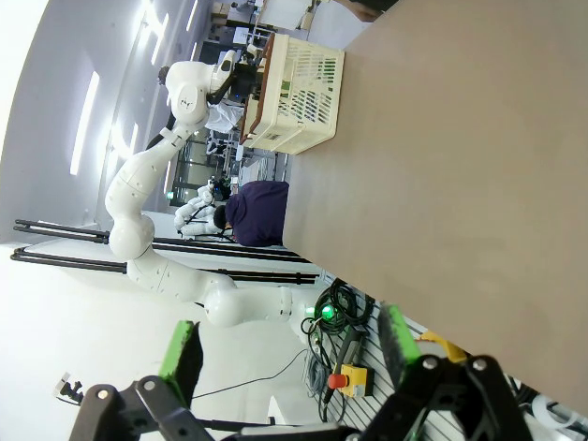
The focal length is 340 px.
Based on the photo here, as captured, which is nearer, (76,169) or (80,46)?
(80,46)

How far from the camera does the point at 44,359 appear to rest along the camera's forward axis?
1.19 metres

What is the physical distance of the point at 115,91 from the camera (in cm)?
300.6

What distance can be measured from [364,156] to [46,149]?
2479 millimetres

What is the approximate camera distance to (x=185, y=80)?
0.82m

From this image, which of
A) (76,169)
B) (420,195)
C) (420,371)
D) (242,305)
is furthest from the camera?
(76,169)

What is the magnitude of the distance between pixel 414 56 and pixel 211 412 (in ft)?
4.66

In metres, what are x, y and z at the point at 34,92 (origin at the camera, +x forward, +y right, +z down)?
(1.723, -1.797, -0.900)

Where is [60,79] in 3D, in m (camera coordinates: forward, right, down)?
(2.011, -1.805, -1.105)

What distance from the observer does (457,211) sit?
0.40 metres

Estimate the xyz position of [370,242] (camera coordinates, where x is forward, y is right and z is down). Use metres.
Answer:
(0.609, 0.140, 0.039)

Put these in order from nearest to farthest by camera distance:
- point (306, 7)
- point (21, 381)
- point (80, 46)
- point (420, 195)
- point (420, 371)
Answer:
point (420, 371) < point (420, 195) < point (21, 381) < point (80, 46) < point (306, 7)

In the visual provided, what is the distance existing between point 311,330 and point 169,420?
972 mm

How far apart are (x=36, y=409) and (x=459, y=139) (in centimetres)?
182.7

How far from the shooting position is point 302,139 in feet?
3.02

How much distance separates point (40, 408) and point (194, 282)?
1.10 metres

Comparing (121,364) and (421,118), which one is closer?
(421,118)

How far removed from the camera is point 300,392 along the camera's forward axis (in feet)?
3.61

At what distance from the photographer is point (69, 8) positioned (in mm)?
1809

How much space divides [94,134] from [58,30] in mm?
1164

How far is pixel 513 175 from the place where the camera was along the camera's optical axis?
31.0 cm

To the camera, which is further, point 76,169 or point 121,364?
point 76,169

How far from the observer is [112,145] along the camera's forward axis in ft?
10.51
